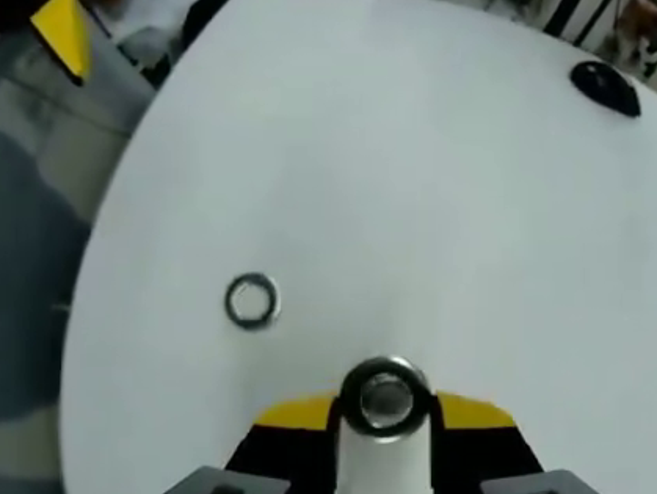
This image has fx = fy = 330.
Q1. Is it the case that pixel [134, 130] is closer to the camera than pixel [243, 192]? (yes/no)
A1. No.

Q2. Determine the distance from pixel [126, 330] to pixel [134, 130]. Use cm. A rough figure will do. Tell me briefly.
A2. Somewhere around 18 centimeters.

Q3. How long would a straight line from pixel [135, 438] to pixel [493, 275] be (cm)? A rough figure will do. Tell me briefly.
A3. ~26 centimeters

